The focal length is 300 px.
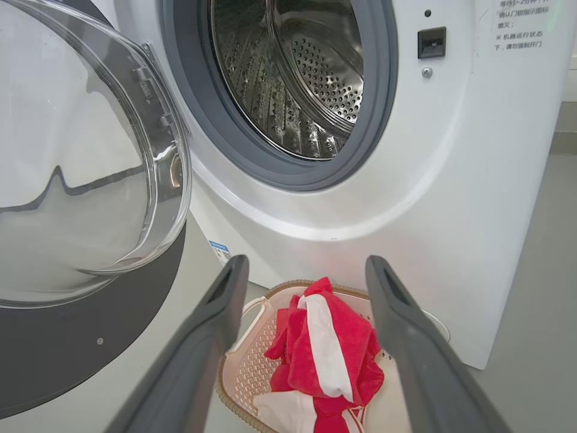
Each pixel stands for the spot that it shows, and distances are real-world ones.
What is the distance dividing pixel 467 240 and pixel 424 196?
0.064 meters

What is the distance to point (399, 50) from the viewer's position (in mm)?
244

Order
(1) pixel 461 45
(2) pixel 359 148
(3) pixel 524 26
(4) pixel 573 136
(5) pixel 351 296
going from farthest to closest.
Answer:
1. (4) pixel 573 136
2. (5) pixel 351 296
3. (2) pixel 359 148
4. (1) pixel 461 45
5. (3) pixel 524 26

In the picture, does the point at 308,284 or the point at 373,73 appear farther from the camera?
the point at 308,284

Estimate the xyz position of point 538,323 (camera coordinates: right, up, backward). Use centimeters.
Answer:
(40.8, -17.5, -45.8)

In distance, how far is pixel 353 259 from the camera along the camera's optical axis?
418 mm

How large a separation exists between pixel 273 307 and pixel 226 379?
126 millimetres

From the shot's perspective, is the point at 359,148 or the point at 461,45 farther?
the point at 359,148

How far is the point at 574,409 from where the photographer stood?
1.168ft

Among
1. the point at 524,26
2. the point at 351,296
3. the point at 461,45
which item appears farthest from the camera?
the point at 351,296

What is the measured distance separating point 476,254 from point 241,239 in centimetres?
39.9

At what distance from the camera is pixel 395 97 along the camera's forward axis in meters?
0.271

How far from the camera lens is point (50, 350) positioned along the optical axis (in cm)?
25.8

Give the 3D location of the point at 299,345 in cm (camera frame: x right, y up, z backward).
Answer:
(1.3, -14.8, -33.7)

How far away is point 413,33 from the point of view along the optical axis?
0.230m

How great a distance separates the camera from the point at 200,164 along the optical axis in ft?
1.690

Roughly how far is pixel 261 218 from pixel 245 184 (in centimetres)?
6.3

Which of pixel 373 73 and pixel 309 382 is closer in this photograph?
pixel 373 73

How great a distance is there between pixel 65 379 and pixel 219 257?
1.431 feet

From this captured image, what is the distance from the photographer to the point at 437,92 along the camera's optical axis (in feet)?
0.805

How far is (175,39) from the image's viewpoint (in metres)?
0.387

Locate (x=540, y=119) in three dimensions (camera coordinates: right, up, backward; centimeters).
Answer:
(18.3, 7.0, -20.2)

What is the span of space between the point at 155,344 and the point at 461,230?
2.066 feet
